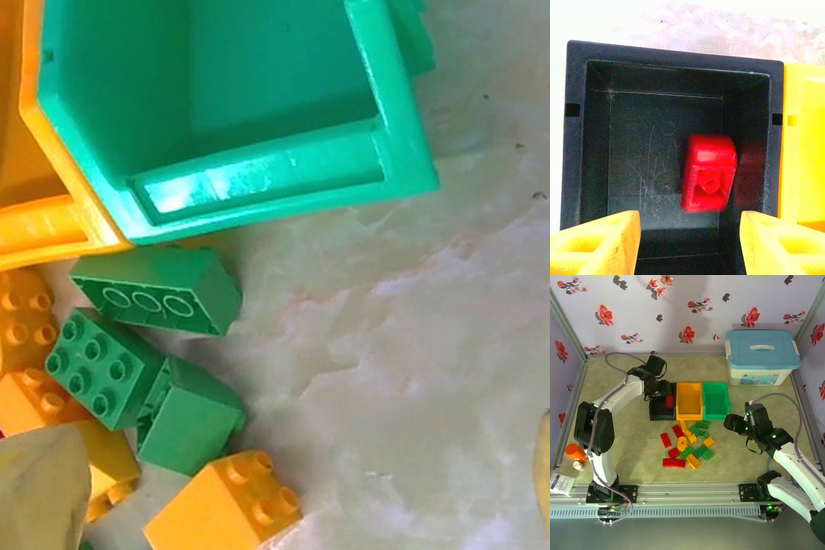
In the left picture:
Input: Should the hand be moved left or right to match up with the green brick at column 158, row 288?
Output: From what I can see, left.
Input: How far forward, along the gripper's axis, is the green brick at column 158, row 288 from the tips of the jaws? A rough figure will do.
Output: 14 centimeters along the approach axis.
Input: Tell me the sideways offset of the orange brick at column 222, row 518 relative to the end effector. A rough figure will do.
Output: For the orange brick at column 222, row 518: 3 centimeters left.
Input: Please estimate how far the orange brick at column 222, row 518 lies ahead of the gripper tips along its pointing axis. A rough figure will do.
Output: Approx. 8 centimeters.
